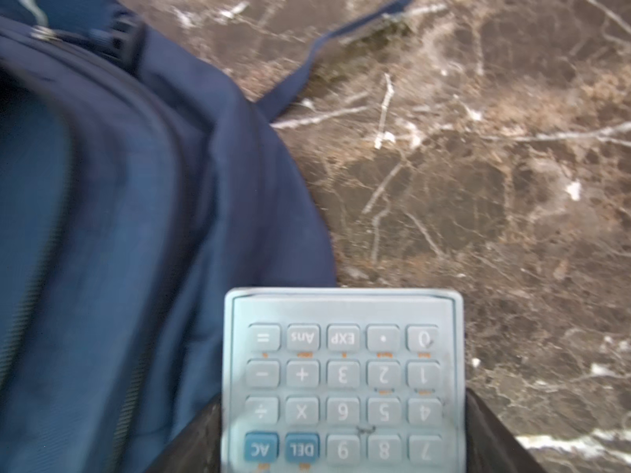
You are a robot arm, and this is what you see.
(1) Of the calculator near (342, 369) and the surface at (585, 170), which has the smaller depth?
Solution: calculator near (342, 369)
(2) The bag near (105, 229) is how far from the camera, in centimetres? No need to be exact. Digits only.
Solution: 12
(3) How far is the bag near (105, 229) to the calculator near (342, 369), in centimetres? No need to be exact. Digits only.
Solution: 12
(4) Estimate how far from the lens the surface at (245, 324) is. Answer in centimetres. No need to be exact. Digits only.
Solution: 9
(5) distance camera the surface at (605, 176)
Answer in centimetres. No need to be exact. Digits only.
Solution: 15
